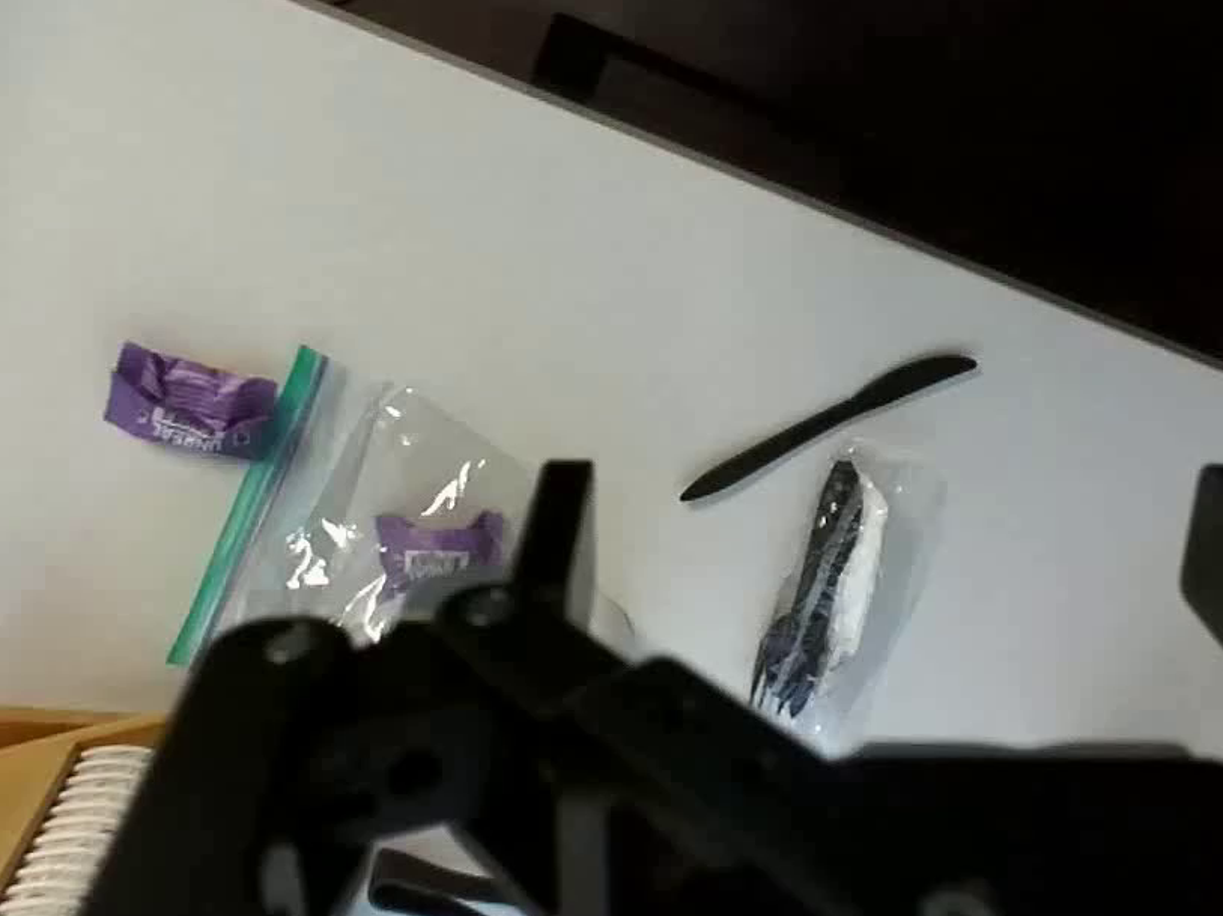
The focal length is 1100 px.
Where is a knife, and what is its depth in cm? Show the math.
Location: (829, 420)
Endpoints: (686, 488), (963, 354)
Apparent size = √((963 - 686)² + (488 - 354)²) = 308 px
True size ≈ 15.4 cm
Depth = focal length × true size / apparent size = 1100 × 15.4 / 308 = 55.0 cm
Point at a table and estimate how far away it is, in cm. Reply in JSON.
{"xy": [385, 221], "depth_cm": 50.0}
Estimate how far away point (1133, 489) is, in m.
0.596
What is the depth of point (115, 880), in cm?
8.0
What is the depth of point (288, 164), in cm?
48.6
